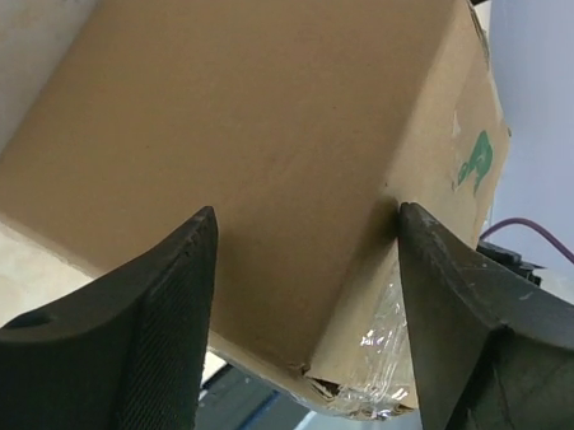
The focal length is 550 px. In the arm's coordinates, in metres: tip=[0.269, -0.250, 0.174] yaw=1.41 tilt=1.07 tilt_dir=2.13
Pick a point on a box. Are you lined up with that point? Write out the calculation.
Box: at (280, 101)
Spot straight below the gripper: (308, 215)
Offset right in the picture ~ 0.018 m (measured in the arm's xy plane; from this camera angle, the point appears left of the landing spot)
Offset up in the picture ~ 0.026 m
Picture right, in the arm's axes = (cos(yaw), sin(yaw)) = (cos(1.41), sin(1.41)) = (0.160, 0.987)
Picture up, in the arm's axes = (-sin(yaw), cos(yaw)) = (-0.987, 0.160)
Move = offset right * picture right + offset up * picture up = 0.018 * (0.160, 0.987) + 0.026 * (-0.987, 0.160) = (-0.023, 0.022) m
Goal = tip + move = (0.269, -0.250) + (-0.023, 0.022) = (0.246, -0.228) m
Length of the move = sqrt((-0.023)**2 + 0.022**2) = 0.032 m
Lined up (within 0.02 m)? 0.032 >= 0.02, so no
